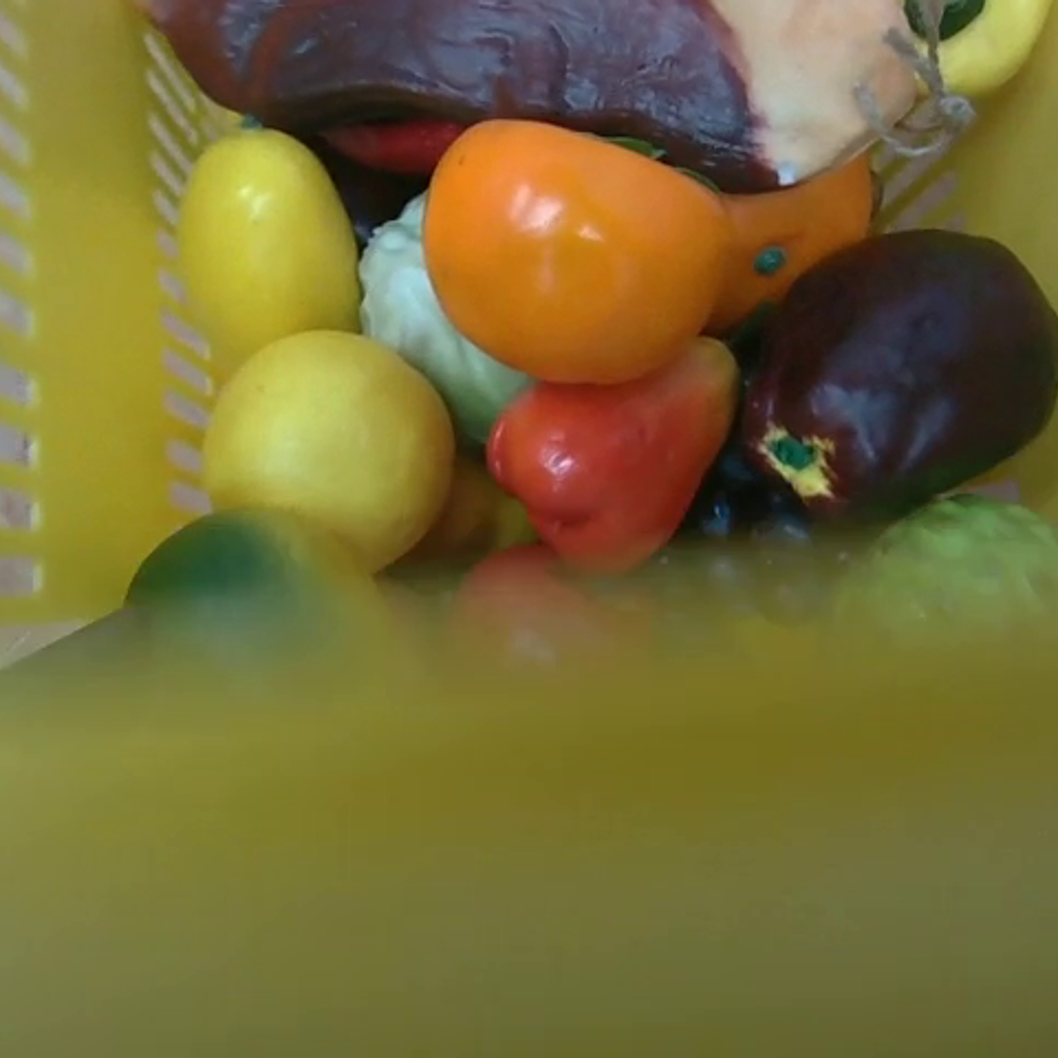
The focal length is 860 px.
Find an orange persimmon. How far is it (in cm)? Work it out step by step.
Pixel: (578, 254)
Endpoints: (428, 201), (709, 313)
Span in pixels = √((709 − 428)² + (313 − 201)²) = 302 px
Physical span ≈ 7.6 cm
Distance = focal length × physical span / span in pixels = 860 × 7.6 / 302 = 21.6 cm
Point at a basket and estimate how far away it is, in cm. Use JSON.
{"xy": [5, 347], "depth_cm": 20.3}
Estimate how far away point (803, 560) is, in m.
0.256
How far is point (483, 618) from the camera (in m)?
0.260
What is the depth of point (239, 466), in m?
0.257
